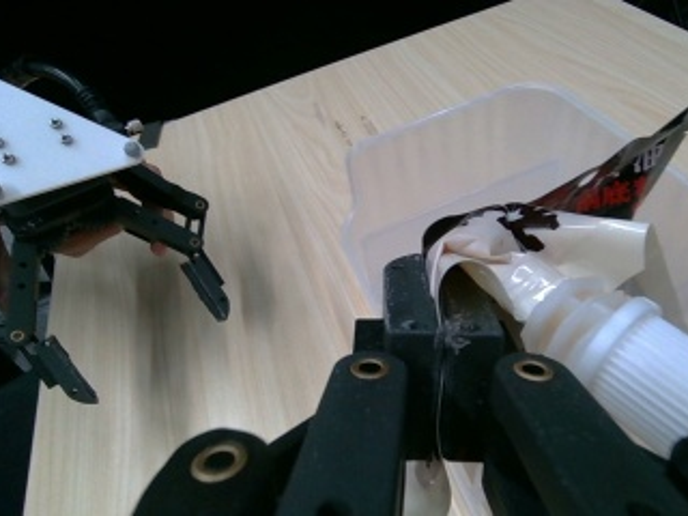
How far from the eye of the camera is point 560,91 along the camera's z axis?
25.1 cm

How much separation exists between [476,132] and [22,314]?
0.259 m

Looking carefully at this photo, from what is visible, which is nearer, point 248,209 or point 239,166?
point 248,209

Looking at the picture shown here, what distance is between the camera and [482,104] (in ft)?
0.869

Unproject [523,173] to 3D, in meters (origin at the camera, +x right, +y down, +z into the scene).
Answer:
(0.115, -0.054, 0.292)

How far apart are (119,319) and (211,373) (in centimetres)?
9.5

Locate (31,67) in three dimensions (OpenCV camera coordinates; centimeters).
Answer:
(-15.3, -9.3, 23.9)

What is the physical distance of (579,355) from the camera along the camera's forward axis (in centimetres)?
8.2

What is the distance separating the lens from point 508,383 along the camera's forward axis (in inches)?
2.54

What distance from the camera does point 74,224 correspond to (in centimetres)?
25.2

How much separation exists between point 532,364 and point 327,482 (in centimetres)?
3.6

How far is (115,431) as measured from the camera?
0.936ft

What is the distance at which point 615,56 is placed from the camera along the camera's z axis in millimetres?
412

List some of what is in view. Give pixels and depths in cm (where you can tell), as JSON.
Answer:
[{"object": "bin", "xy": [428, 151], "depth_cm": 27.4}, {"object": "white spouted pouch", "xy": [551, 271]}, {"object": "ribbed screw cap", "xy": [641, 357], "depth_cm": 7.8}]

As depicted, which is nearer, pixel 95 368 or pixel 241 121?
pixel 95 368

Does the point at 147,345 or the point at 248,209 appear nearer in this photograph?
the point at 147,345

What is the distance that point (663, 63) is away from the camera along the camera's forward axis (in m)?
0.391
